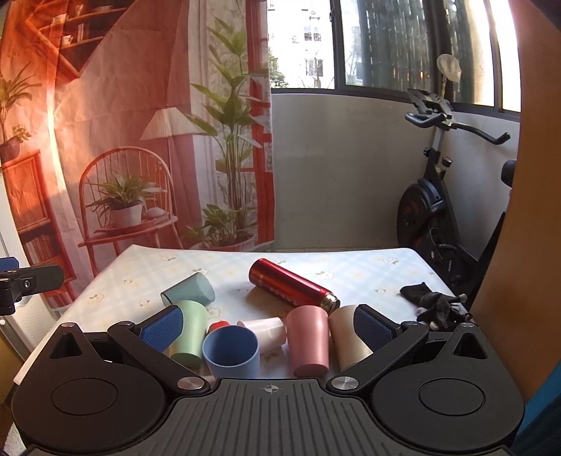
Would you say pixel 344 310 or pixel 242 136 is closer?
pixel 344 310

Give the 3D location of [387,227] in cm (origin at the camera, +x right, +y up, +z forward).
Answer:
(77.4, 12.1, 163.0)

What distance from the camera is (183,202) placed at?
1094 millimetres

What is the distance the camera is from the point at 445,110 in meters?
0.956

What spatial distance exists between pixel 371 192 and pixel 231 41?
1179 mm

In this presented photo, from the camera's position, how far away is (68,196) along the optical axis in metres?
0.792

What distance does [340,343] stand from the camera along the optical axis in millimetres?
368

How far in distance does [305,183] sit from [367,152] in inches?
17.16

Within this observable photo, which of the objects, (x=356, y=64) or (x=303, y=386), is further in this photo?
(x=356, y=64)

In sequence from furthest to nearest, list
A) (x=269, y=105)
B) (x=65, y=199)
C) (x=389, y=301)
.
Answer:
(x=269, y=105) > (x=65, y=199) > (x=389, y=301)

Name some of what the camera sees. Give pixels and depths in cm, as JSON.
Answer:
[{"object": "teal cup", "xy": [189, 289], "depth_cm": 47.9}, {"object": "small white cup", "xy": [265, 328], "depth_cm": 39.8}, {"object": "blue cup", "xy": [231, 352], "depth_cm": 34.5}, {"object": "red thermos", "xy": [291, 283], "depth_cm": 50.3}, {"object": "exercise bike", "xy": [438, 196], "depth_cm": 104.3}, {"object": "flowered tablecloth", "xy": [351, 262], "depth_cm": 66.0}]

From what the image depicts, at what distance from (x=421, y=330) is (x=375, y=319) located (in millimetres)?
30

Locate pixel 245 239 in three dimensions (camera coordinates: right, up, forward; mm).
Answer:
(-132, 31, 1323)

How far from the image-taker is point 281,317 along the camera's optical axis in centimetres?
49.5

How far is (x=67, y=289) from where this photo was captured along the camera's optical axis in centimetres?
90.0

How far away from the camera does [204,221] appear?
118.3cm

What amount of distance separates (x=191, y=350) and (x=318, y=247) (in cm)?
144.6

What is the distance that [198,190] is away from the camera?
1.109 metres
